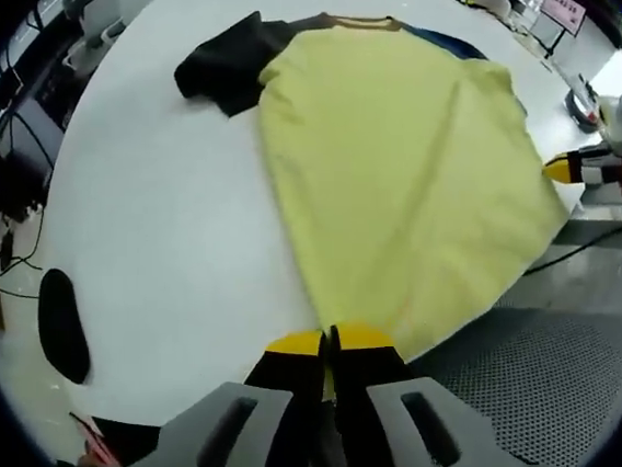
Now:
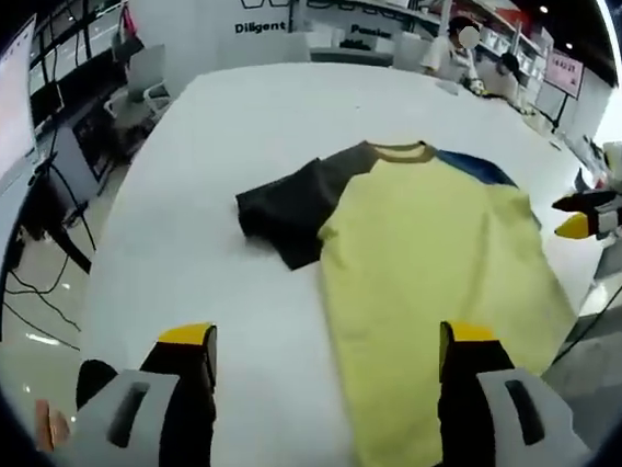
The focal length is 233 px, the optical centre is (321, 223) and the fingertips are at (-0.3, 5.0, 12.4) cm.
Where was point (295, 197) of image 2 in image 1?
[234, 42]
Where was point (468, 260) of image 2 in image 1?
[433, 120]
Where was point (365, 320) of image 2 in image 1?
[308, 153]
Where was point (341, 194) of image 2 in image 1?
[287, 43]
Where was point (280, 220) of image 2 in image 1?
[219, 65]
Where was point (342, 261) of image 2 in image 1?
[282, 95]
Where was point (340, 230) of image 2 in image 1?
[282, 70]
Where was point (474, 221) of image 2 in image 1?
[444, 87]
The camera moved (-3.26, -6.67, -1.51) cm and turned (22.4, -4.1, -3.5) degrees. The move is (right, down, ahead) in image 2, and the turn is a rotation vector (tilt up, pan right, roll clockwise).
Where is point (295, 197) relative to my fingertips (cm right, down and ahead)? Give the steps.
Match in image 1: (234, 42)
Lens distortion: too large to triangulate
Depth ≈ 21.6 cm
Right of the camera = (x - centre x) * depth / focal length = (295 - 321) * 21.6 / 233 = -2.4 cm
Down from the camera = (y - centre y) * depth / focal length = (197 - 223) * 21.6 / 233 = -2.4 cm
Offset = (right, down, depth) - fingertips = (-2.4, -2.4, 21.6) - (-0.3, 5.0, 12.4) = (-2.1, -7.4, 9.2) cm
Between the fingers? no
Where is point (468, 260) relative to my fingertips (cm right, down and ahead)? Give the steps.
Match in image 1: (433, 120)
Lens distortion: too large to triangulate
Depth ≈ 22.7 cm
Right of the camera ≈ 16.8 cm
Down from the camera ≈ 4.3 cm
Offset = (right, down, depth) - fingertips = (16.8, 4.3, 22.7) - (-0.3, 5.0, 12.4) = (17.1, -0.7, 10.3) cm
Between the fingers? no
